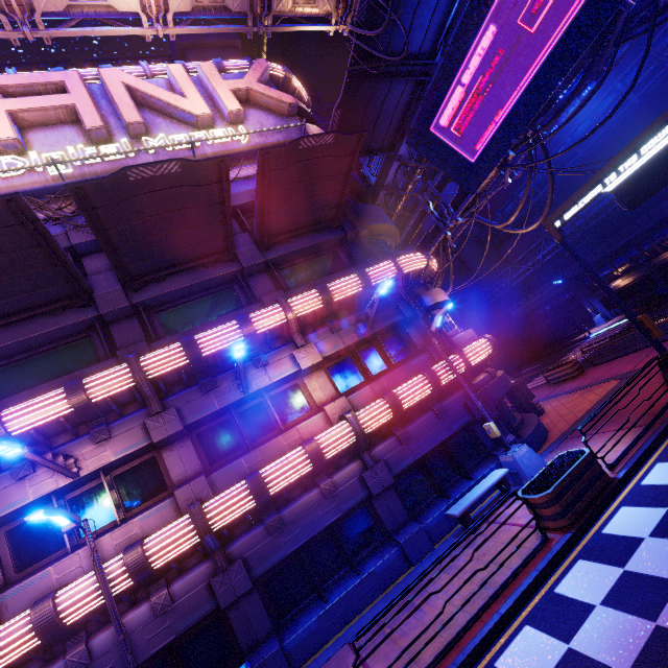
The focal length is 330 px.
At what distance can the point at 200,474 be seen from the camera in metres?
9.96

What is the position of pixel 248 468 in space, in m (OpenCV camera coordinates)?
(-2.60, 4.09, 10.20)

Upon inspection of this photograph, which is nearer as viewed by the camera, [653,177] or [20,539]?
[20,539]

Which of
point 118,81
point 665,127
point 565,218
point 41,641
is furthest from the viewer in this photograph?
point 118,81

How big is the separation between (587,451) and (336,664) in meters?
8.03

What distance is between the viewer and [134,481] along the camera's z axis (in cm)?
997

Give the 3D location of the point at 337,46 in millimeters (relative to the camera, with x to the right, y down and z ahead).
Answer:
(727, -57199, 66438)

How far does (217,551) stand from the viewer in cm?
895

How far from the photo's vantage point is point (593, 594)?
592 centimetres

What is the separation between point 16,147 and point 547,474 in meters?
19.2

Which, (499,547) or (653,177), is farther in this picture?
(653,177)

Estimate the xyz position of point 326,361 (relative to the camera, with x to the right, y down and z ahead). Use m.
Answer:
(-0.30, 1.05, 12.67)

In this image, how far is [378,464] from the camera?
11016 millimetres

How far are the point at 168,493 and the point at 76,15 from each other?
63.3ft

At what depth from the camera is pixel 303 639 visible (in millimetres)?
8805

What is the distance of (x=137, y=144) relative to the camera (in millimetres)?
13047

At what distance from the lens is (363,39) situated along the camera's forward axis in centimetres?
1198

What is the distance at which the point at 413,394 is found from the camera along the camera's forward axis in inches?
457

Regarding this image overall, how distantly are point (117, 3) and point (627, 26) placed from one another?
63.4 feet

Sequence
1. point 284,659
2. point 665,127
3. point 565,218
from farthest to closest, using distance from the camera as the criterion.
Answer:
point 565,218
point 665,127
point 284,659

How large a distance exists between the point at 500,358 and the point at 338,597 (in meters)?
39.1

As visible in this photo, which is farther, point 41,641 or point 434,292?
point 434,292

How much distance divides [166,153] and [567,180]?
48.3 m
